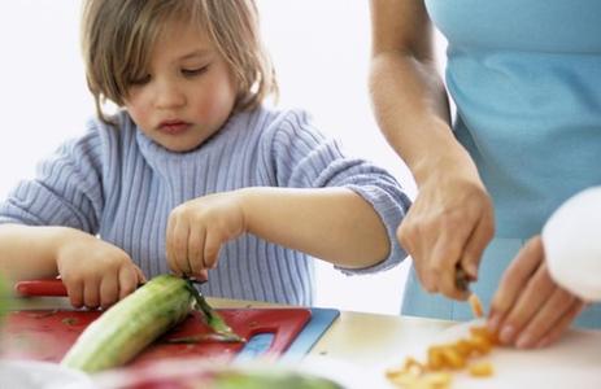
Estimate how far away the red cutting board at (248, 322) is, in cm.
129.4
